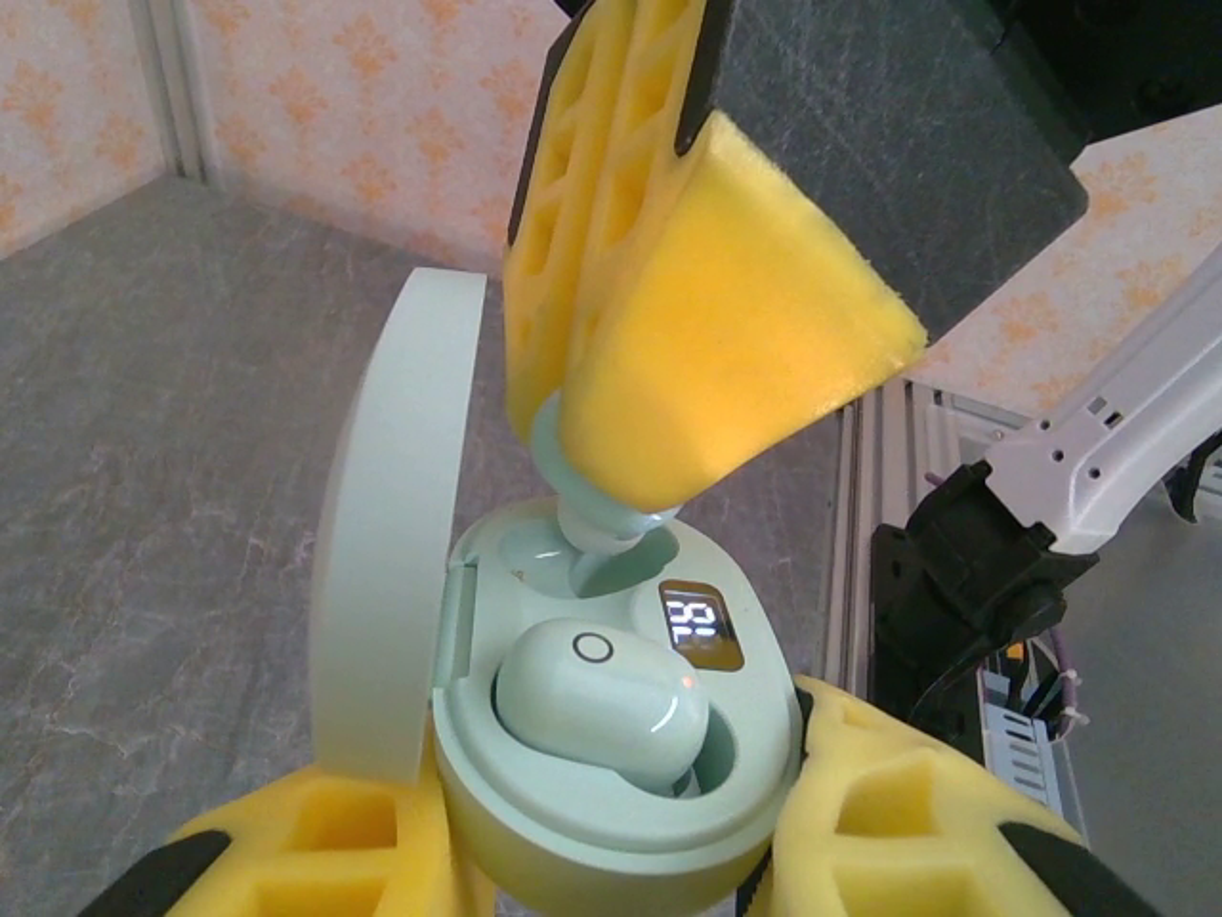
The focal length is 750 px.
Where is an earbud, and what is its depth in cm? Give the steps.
Location: (600, 696)
Edges: (502, 661), (703, 735)
Size in pixels = √((703 - 502)² + (735 - 661)²) = 214 px
True size ≈ 2.0 cm
Distance from the camera = focal length × true size / size in pixels = 750 × 2.0 / 214 = 7.0 cm
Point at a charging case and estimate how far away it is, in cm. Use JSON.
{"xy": [413, 631], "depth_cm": 6.0}
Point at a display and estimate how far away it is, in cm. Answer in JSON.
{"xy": [697, 619], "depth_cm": 8.9}
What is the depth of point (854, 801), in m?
0.066
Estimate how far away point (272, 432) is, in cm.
53.6
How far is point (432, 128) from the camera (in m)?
0.705
